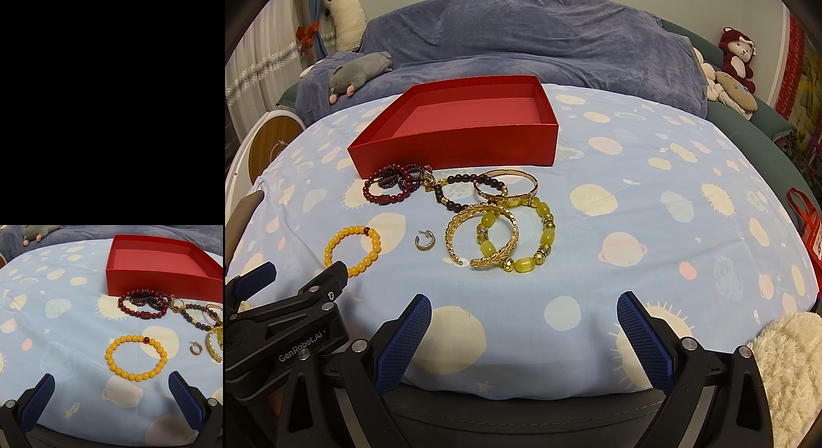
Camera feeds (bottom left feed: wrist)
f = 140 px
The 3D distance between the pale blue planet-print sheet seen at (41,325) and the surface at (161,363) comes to 6.7 inches.
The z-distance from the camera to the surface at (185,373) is 5.4 inches.
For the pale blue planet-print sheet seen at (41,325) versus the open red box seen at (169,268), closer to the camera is the pale blue planet-print sheet.
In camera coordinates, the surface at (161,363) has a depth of 5.7 inches.
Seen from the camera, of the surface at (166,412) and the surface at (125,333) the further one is the surface at (125,333).
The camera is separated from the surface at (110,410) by 4.7 inches.
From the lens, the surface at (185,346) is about 6.2 inches away.
